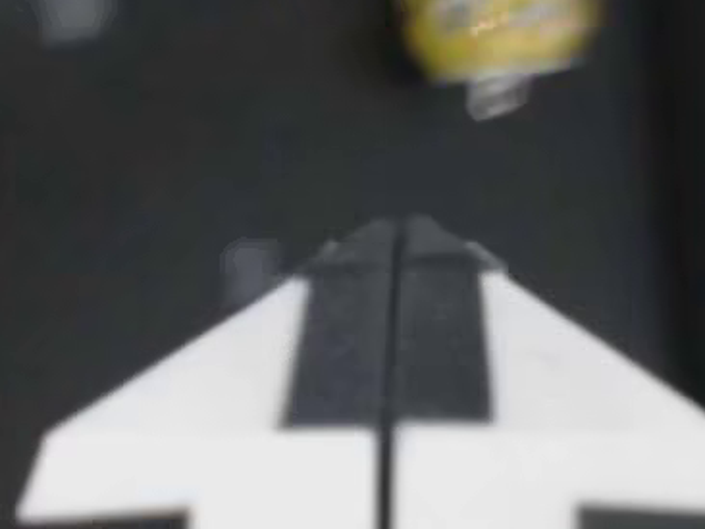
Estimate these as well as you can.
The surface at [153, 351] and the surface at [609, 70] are 265 mm apart.
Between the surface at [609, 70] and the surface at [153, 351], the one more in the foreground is the surface at [153, 351].
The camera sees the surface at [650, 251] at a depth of 582 mm.
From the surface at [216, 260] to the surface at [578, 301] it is 192 mm.
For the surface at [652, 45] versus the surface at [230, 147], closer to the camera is the surface at [230, 147].
